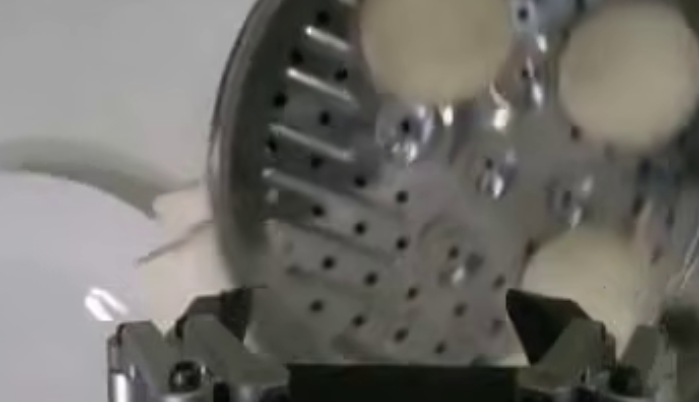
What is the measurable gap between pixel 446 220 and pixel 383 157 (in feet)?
0.162

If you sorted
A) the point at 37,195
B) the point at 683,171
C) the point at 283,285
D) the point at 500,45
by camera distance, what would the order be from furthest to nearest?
the point at 37,195 → the point at 683,171 → the point at 283,285 → the point at 500,45

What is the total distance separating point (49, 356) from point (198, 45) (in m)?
0.234

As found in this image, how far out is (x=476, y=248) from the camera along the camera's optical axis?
1.213 ft

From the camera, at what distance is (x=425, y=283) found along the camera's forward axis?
1.204ft

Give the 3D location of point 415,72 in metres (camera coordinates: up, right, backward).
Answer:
(0.060, 0.031, -0.310)

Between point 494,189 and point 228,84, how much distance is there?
0.554ft

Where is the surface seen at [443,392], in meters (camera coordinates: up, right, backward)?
(-0.045, 0.022, -0.162)

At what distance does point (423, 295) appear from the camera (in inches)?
14.49

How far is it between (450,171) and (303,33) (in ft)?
0.347

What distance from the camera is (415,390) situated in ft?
0.535

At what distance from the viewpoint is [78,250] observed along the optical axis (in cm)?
45.1

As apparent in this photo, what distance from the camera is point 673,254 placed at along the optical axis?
39.1 centimetres

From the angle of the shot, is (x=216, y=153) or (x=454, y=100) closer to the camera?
(x=216, y=153)

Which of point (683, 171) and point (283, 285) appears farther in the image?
point (683, 171)

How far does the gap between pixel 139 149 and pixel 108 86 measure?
47 mm

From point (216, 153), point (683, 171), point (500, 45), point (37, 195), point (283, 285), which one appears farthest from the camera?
point (37, 195)

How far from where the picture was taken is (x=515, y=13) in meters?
0.351

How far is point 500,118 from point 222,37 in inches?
8.41

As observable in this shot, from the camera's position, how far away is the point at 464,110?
0.354 metres

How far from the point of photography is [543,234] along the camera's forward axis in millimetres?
375

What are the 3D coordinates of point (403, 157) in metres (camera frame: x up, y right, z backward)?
(0.023, 0.028, -0.352)
